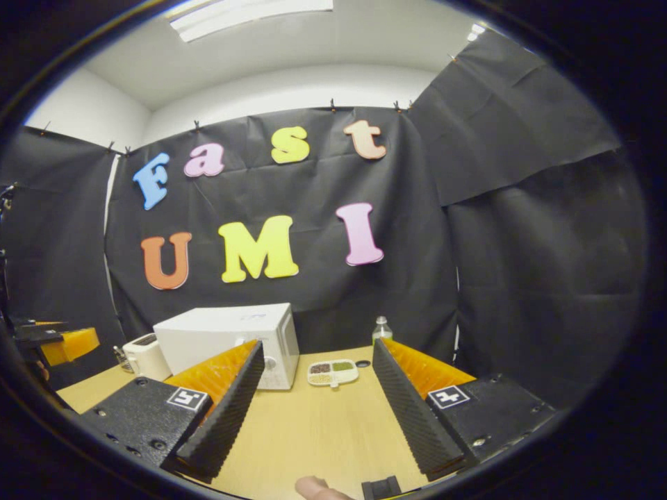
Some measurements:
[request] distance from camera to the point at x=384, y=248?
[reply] 94.9 cm
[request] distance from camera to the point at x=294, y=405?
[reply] 43.5 cm
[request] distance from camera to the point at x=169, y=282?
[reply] 82.4 cm
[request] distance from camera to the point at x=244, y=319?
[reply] 57.4 cm
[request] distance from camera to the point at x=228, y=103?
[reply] 123.1 cm
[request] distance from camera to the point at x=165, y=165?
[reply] 86.6 cm
